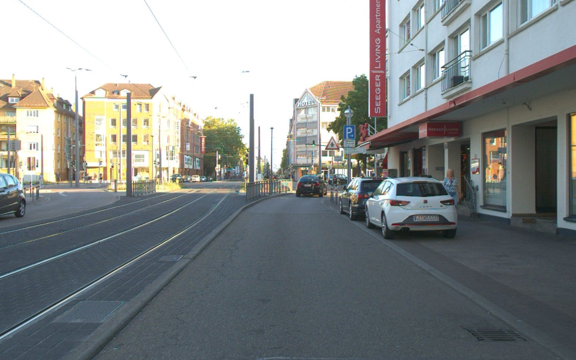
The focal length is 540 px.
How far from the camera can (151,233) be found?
44.7 ft

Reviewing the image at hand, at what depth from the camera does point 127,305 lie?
242 inches

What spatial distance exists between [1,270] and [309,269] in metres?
4.74

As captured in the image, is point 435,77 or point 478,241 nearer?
point 478,241

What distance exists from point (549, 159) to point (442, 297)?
35.5 ft

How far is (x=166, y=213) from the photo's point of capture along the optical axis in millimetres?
20557

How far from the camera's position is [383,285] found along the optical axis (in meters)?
7.75

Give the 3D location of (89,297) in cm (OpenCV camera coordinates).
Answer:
(-234, 132, 645)

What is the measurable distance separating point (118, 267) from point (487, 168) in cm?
1333

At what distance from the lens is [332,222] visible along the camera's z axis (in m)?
18.0

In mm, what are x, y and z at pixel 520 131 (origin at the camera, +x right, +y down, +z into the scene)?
(6793, -1368, 15877)

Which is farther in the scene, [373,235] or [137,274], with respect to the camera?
[373,235]

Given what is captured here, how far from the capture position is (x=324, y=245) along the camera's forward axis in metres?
12.1

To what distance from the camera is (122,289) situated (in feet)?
22.8

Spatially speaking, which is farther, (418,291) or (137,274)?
(137,274)

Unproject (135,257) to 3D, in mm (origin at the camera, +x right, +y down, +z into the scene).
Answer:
(-2711, 1310, 9701)

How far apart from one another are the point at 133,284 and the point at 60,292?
0.88m

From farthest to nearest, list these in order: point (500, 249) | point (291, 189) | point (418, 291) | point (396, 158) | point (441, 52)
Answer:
point (291, 189), point (396, 158), point (441, 52), point (500, 249), point (418, 291)

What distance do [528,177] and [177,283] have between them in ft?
39.2

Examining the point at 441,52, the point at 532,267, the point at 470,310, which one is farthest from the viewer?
the point at 441,52

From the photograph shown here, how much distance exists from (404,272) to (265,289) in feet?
8.43

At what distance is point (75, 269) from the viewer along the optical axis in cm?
835

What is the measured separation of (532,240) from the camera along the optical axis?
12043 mm
